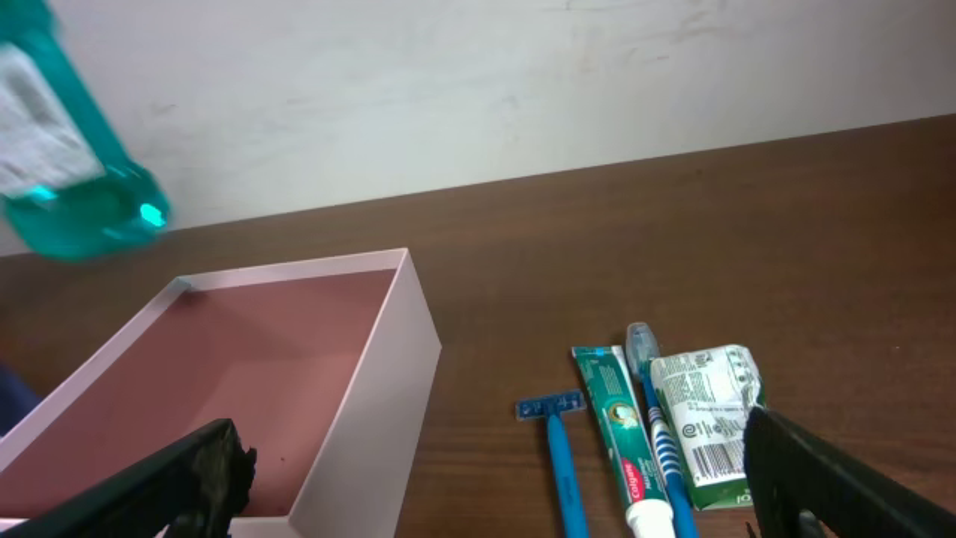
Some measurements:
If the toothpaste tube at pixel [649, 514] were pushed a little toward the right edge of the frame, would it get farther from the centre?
Yes
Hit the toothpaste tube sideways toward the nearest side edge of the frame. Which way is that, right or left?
Right
